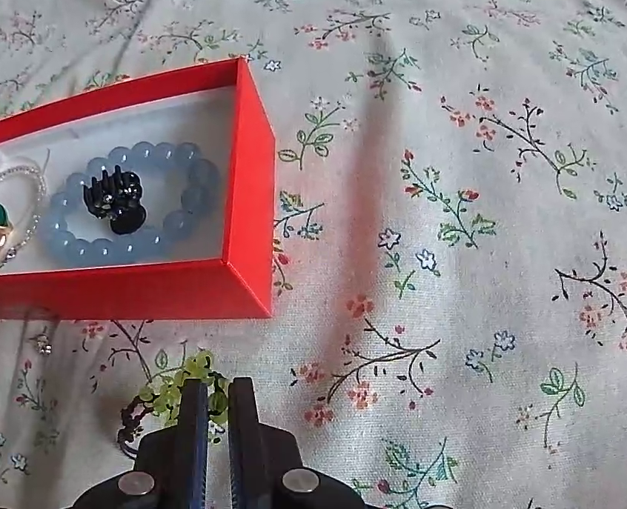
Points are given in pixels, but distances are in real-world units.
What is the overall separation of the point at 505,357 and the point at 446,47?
0.175 metres

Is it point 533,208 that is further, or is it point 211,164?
point 533,208

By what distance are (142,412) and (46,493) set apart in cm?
6.5

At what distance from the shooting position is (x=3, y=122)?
0.191 m

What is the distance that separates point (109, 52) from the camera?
0.947ft

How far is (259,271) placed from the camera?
173 millimetres

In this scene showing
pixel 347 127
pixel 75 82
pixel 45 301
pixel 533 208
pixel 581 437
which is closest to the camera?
pixel 581 437

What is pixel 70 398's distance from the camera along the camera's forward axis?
0.577ft

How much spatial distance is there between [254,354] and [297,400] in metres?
0.026

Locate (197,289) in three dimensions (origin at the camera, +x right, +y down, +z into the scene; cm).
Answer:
(-4.0, 1.2, 15.5)

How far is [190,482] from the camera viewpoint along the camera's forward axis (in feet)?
0.246

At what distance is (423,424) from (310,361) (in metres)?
0.051

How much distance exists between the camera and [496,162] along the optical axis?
0.207 meters

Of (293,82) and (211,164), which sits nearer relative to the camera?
(211,164)

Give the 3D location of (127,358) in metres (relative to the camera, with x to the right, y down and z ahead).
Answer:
(-0.080, 0.046, 0.183)

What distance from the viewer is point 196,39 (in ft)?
0.893

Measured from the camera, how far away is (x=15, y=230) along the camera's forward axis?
186 millimetres

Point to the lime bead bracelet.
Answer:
[185, 376]
